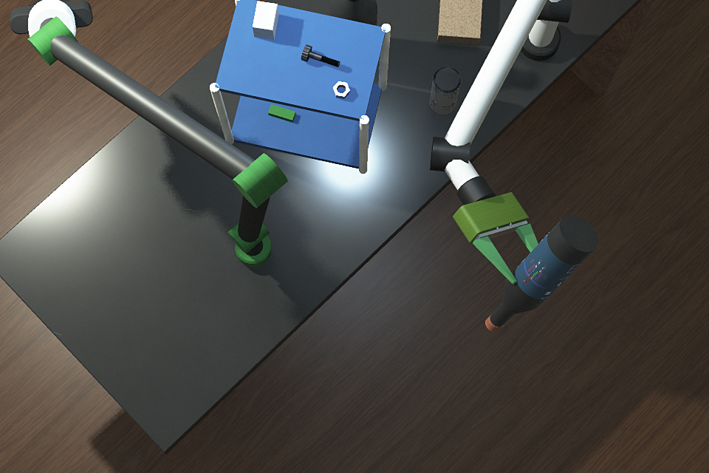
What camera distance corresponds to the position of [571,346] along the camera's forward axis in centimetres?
317.8

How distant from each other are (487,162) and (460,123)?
0.870 meters

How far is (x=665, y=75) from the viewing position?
334.1 centimetres

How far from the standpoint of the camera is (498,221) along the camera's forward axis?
2.379 m

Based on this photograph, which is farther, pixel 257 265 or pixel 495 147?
pixel 495 147

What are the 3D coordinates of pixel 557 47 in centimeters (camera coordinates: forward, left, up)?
(265.1, -40.5, 37.6)

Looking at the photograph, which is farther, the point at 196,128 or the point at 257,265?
the point at 257,265

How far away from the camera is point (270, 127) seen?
2.623m

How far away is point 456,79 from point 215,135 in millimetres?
745

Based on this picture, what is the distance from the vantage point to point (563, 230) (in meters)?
2.236

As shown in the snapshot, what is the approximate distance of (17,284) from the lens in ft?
8.406

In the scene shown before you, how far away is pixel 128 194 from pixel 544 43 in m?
0.869

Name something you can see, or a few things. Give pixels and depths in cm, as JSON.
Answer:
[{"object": "bottle", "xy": [545, 268], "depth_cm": 227.8}, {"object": "can", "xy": [444, 90], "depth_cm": 251.5}]

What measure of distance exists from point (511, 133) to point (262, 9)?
1.136 metres

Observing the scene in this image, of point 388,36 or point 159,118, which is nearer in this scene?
point 159,118

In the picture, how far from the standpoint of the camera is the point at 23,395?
3.150 metres

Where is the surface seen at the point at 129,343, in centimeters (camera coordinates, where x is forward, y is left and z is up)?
(253.5, 42.8, -20.3)

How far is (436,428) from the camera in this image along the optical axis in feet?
10.275
